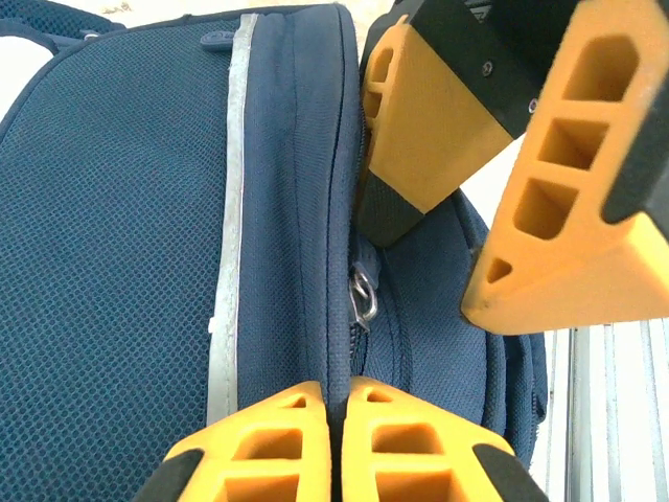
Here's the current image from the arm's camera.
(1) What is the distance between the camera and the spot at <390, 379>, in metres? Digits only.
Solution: 0.112
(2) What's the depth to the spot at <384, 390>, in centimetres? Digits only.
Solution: 8.2
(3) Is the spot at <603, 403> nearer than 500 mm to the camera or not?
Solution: yes
